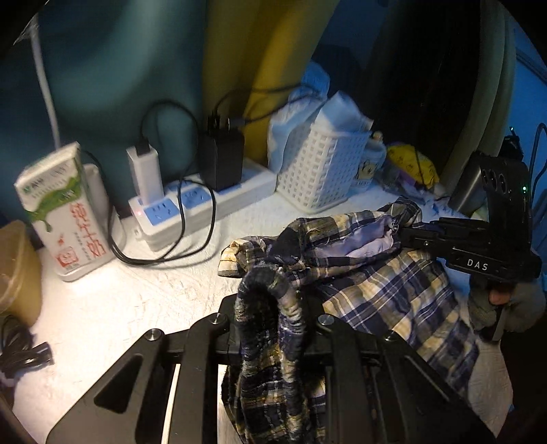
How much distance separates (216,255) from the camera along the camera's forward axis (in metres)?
0.202

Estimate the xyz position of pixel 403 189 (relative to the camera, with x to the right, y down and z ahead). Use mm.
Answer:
(265, -73, 357)

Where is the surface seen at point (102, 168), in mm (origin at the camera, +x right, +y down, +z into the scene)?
(-181, -61, 164)

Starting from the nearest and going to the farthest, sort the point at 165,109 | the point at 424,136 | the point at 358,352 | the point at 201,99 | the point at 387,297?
the point at 358,352
the point at 387,297
the point at 165,109
the point at 201,99
the point at 424,136

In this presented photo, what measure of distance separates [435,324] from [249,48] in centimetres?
32.5

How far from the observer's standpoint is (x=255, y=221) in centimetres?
24.5

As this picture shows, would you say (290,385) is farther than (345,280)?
No

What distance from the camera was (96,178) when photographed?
15.8 cm

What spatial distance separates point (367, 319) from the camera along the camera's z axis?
0.123 metres

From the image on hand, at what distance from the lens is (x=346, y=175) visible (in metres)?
0.262

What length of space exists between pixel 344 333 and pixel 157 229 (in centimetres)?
18.1

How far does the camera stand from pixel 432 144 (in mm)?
636

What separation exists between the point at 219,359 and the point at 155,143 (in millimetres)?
202

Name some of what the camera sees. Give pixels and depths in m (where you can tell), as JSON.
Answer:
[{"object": "white textured tablecloth", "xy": [113, 307], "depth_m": 0.135}, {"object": "plaid pants", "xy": [386, 283], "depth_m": 0.145}, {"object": "white power strip", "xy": [204, 202], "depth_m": 0.219}, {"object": "milk carton", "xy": [65, 208]}, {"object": "white slotted basket", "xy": [321, 170], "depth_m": 0.228}]

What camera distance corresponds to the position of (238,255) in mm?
111

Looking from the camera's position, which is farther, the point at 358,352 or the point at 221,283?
the point at 221,283

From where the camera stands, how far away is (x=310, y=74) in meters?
0.256

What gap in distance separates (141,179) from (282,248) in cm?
16.2
